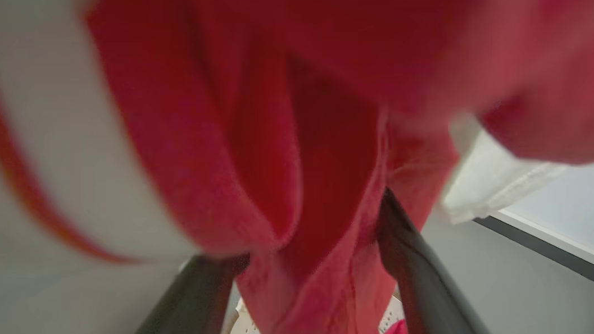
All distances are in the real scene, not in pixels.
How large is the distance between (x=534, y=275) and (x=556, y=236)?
0.098 m

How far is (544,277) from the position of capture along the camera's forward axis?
50.9 centimetres

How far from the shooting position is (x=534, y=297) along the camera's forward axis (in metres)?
0.480

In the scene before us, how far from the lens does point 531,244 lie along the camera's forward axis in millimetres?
561

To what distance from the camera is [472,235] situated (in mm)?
616

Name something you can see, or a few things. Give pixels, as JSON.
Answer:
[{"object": "basket", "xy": [243, 332]}]

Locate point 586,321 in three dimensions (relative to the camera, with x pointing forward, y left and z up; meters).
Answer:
(0.426, -0.526, -0.284)

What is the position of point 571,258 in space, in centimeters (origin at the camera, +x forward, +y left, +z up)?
(50.6, -57.4, -19.2)

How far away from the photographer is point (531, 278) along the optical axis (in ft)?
1.678

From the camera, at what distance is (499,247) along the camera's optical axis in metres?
0.578

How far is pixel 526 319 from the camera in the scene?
0.452 metres

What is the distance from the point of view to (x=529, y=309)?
465 mm
